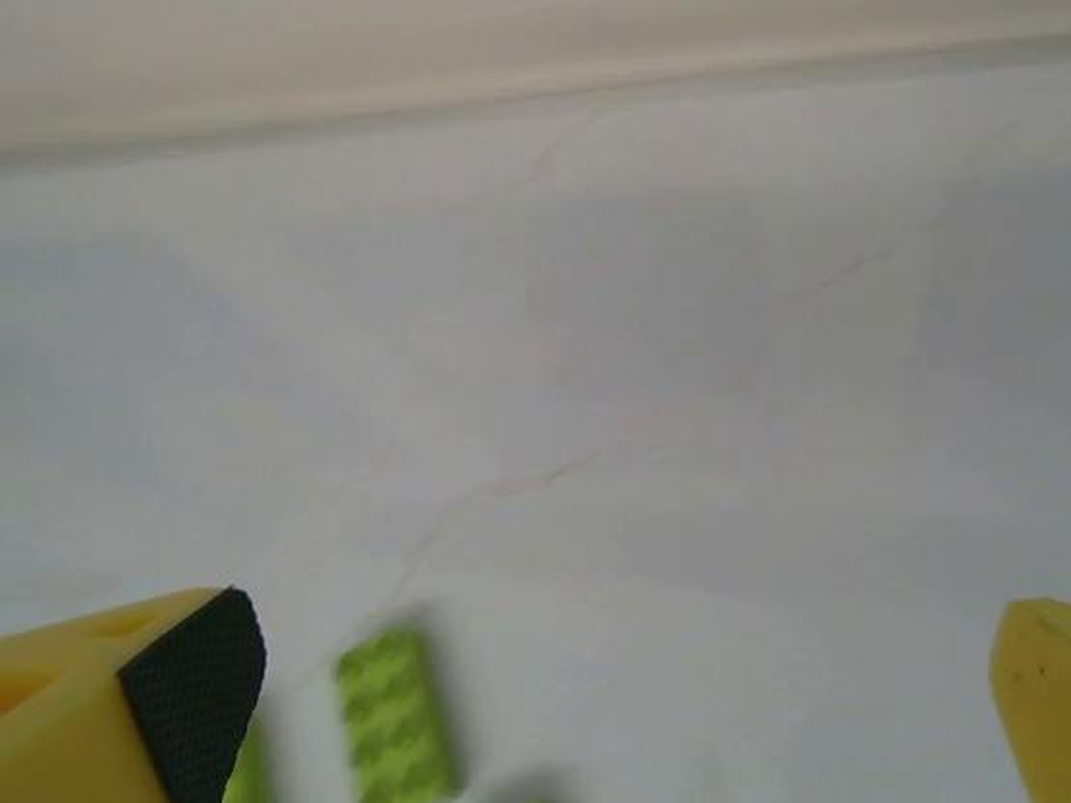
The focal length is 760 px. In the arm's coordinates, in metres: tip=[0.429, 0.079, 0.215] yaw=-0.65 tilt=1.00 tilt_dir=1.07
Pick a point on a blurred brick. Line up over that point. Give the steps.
Blurred brick: at (396, 724)
Going straight down, the gripper lands at: (748, 732)
Error right in the picture ≈ -0.127 m
Error up in the picture ≈ 0.002 m
Picture right, in the arm's axes = (cos(yaw), sin(yaw)) = (cos(-0.65), sin(-0.65)) = (0.796, -0.605)
Picture up, in the arm's axes = (-sin(yaw), cos(yaw)) = (0.605, 0.796)
Move = error right × picture right + error up × picture up = -0.127 × (0.796, -0.605) + 0.002 × (0.605, 0.796) = (-0.100, 0.078) m
Target = tip + move = (0.429, 0.079) + (-0.100, 0.078) = (0.329, 0.157) m
Length of the move = √((-0.100)² + 0.078²) = 0.127 m
Lined up before the move (within 0.02 m)? 0.127 ≥ 0.02, so no
